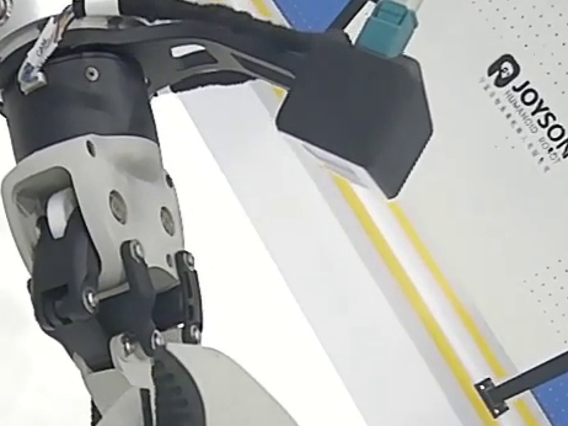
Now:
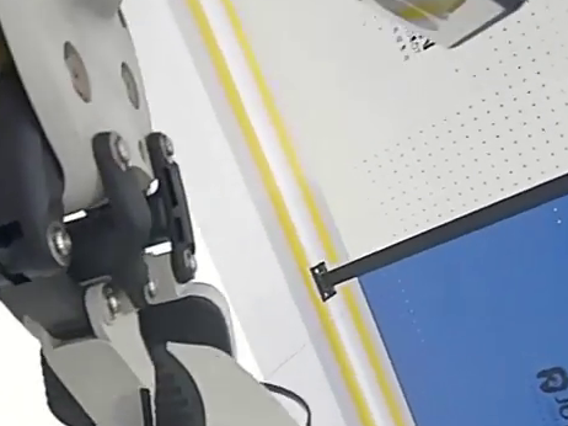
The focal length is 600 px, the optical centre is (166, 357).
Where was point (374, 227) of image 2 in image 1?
[541, 338]
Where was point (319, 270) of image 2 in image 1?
[484, 386]
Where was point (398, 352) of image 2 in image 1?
out of view
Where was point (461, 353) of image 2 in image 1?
out of view
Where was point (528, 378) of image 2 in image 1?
out of view
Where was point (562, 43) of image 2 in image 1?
out of view
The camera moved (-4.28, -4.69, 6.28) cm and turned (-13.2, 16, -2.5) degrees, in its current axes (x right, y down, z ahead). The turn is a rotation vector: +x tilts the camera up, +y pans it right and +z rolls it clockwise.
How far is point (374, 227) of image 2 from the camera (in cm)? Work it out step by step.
Same point in image 1: (541, 338)
Lens distortion: too large to triangulate
Depth by eye ≈ 189.7 cm
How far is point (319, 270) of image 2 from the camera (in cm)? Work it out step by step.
Same point in image 1: (484, 386)
Lens distortion: too large to triangulate
Depth by eye ≈ 197.5 cm
